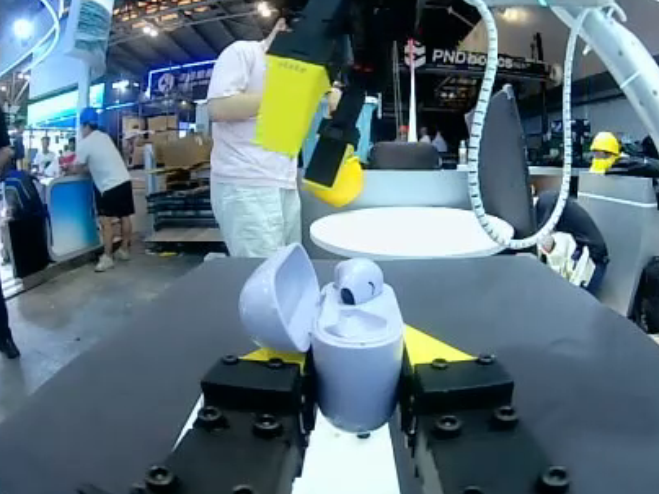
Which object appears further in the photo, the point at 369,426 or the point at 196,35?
the point at 196,35

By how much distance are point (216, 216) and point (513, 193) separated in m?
0.988

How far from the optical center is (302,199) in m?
1.308

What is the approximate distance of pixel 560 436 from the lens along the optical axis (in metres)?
0.190

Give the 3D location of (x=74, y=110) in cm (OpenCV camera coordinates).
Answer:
(-309.9, -146.6, 301.6)

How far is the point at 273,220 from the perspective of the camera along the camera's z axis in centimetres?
111.8

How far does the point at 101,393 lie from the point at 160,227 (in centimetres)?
313.4

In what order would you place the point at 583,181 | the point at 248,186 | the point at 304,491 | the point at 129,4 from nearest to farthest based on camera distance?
the point at 304,491 < the point at 248,186 < the point at 583,181 < the point at 129,4

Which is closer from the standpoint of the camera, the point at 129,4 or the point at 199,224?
the point at 199,224

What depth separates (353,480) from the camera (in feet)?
0.616

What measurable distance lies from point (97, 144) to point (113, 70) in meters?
3.994

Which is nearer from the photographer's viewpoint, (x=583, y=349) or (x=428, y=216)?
(x=583, y=349)

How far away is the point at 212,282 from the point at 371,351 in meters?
0.518

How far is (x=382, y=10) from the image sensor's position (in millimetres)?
160

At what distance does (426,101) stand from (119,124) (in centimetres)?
512.0

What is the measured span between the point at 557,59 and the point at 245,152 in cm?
498.7

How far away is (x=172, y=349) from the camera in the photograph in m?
0.351

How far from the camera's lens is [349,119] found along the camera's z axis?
21.0cm

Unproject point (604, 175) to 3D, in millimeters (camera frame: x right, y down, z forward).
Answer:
(1563, -353, 1468)

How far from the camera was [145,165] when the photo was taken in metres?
3.154

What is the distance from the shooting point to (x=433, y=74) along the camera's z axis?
5084 millimetres

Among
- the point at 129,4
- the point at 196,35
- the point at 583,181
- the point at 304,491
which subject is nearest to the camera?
the point at 304,491

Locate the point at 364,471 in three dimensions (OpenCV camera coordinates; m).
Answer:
(0.020, 0.153, 0.195)
